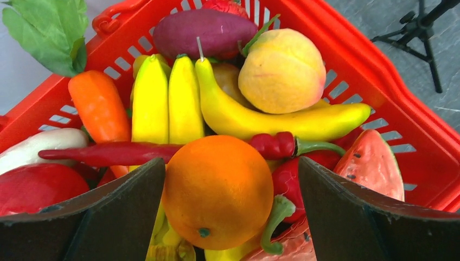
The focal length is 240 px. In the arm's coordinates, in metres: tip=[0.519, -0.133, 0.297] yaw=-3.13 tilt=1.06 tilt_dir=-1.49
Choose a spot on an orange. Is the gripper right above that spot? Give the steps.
Orange: pixel (217, 196)
Spot straight below the gripper: (230, 160)
Offset right in the image ≈ -0.005 m
Offset up in the image ≈ -0.020 m
Image right, in the arm's axes = (cos(yaw), sin(yaw)) = (cos(-3.13), sin(-3.13)) = (-1.000, -0.012)
Image up, in the arm's axes = (-sin(yaw), cos(yaw)) = (0.012, -1.000)
Move = offset right × image right + offset up × image up = -0.005 × (-1.000, -0.012) + (-0.020) × (0.012, -1.000) = (0.005, 0.020) m
Goal = tip + move = (0.519, -0.133) + (0.005, 0.020) = (0.524, -0.113) m
Distance to move = √(0.005² + 0.020²) = 0.021 m
Lined up (within 0.02 m)? 0.021 ≥ 0.02, so no
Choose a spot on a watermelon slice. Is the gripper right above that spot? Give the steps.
Watermelon slice: pixel (366, 166)
Spot straight below the gripper: (230, 160)
Offset right in the image ≈ 0.099 m
Offset up in the image ≈ -0.004 m
Image right, in the arm's axes = (cos(yaw), sin(yaw)) = (cos(-3.13), sin(-3.13)) = (-1.000, -0.012)
Image up, in the arm's axes = (-sin(yaw), cos(yaw)) = (0.012, -1.000)
Move = offset right × image right + offset up × image up = 0.099 × (-1.000, -0.012) + (-0.004) × (0.012, -1.000) = (-0.099, 0.003) m
Goal = tip + move = (0.519, -0.133) + (-0.099, 0.003) = (0.420, -0.130) m
Distance to move = √((-0.099)² + 0.003²) = 0.099 m
Lined up (within 0.02 m)? 0.099 ≥ 0.02, so no
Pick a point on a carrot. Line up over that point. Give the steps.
Carrot: pixel (93, 91)
Spot straight below the gripper: (230, 160)
Offset right in the image ≈ -0.133 m
Offset up in the image ≈ 0.069 m
Image right, in the arm's axes = (cos(yaw), sin(yaw)) = (cos(-3.13), sin(-3.13)) = (-1.000, -0.012)
Image up, in the arm's axes = (-sin(yaw), cos(yaw)) = (0.012, -1.000)
Move = offset right × image right + offset up × image up = -0.133 × (-1.000, -0.012) + 0.069 × (0.012, -1.000) = (0.134, -0.067) m
Goal = tip + move = (0.519, -0.133) + (0.134, -0.067) = (0.653, -0.200) m
Distance to move = √(0.134² + (-0.067)²) = 0.150 m
Lined up already (within 0.02 m)? 0.150 ≥ 0.02, so no
